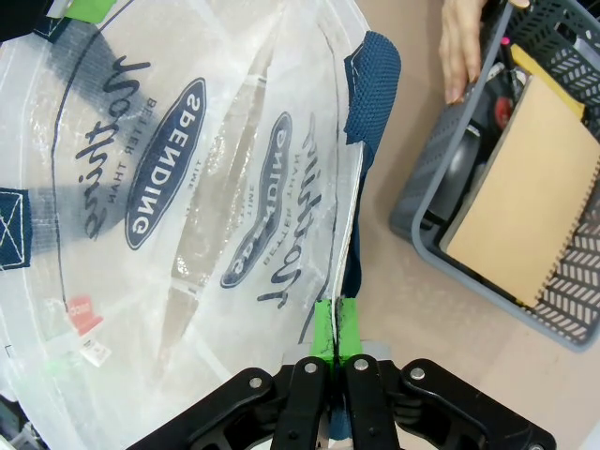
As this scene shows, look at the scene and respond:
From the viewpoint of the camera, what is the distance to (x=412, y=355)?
0.367 meters

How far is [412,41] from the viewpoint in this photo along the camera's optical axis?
1.153 feet

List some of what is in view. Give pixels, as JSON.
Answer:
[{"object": "navy handle", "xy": [370, 84]}, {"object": "brown card", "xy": [525, 187]}]

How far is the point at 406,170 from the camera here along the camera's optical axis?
0.356 metres

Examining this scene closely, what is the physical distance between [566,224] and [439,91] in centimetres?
21.4

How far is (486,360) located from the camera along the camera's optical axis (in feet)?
1.244

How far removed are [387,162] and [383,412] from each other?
1.041 ft

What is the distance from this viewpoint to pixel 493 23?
246 millimetres

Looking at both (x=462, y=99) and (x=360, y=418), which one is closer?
(x=360, y=418)

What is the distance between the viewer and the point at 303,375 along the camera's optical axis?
0.312 feet

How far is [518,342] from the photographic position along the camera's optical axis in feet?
1.258

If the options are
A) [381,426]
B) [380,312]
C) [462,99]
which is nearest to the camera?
[381,426]

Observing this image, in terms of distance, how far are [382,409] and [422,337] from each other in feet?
1.077

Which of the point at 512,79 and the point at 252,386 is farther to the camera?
the point at 512,79

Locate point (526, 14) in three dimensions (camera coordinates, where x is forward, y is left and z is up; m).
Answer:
(0.264, -0.258, 0.249)

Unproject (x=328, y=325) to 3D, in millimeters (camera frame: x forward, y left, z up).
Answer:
(130, -11, -37)

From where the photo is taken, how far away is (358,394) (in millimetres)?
83

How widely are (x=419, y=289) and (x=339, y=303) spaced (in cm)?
26.1
